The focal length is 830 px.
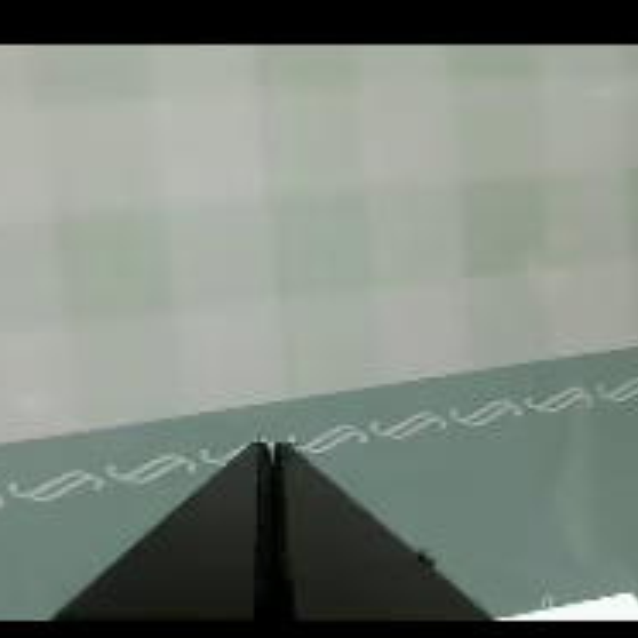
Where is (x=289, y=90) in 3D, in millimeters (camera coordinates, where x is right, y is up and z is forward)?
(-11, 86, 313)

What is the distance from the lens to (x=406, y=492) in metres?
0.339

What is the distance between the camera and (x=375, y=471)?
334 millimetres

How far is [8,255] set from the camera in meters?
0.284

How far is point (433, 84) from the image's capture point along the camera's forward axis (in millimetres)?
331

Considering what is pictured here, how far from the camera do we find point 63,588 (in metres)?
0.298

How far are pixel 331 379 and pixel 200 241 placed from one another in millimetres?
74

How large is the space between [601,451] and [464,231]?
0.118 m

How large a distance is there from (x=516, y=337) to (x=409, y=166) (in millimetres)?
86

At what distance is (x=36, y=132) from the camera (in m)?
0.284

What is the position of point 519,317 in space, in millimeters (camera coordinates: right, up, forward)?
(84, 1, 351)

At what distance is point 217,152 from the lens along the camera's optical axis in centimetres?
30.5

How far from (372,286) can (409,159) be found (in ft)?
0.172

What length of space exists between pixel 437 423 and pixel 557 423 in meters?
0.057

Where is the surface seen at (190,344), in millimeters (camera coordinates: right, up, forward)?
(-48, -10, 306)

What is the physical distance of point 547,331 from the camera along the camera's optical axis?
0.355 m

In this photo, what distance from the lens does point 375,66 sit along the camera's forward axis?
32.3cm

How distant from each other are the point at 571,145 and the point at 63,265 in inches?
8.38
